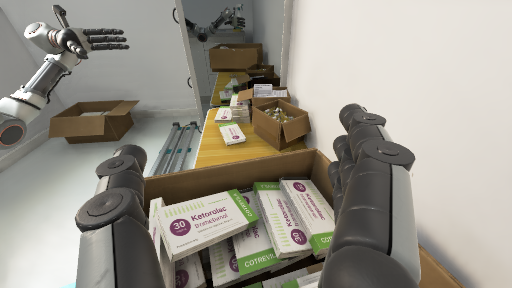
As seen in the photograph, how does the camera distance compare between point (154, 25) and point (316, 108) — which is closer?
point (316, 108)

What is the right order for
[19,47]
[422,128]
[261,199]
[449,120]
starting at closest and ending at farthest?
1. [449,120]
2. [422,128]
3. [261,199]
4. [19,47]

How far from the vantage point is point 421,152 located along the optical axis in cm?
26.5

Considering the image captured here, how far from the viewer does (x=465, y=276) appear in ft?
0.723

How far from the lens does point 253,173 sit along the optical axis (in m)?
0.386

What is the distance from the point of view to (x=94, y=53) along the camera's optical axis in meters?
1.995

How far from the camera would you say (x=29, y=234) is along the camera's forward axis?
117.2cm

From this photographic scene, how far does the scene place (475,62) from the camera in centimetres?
19.8

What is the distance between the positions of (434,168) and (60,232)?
180.3cm

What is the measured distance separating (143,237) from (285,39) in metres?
0.944

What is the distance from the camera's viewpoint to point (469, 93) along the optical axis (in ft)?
0.672

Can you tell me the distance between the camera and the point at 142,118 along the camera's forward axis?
2434 mm

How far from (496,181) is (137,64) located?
2621 millimetres

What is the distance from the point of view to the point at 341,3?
437 millimetres

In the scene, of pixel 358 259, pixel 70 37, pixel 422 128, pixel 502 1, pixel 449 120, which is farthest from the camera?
pixel 70 37

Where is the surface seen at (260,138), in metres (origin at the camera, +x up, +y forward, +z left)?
(0.022, 0.747, -0.018)

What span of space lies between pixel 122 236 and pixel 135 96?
2.702 meters

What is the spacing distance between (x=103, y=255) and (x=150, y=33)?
8.013ft

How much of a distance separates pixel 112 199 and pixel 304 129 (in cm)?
62.7

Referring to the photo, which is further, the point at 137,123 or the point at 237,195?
the point at 137,123

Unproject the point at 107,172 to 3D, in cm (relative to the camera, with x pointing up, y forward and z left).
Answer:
(-1.5, 10.1, 7.9)

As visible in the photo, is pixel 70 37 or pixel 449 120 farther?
pixel 70 37

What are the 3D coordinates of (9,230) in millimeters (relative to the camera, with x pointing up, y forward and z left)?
(-547, 1196, 1559)
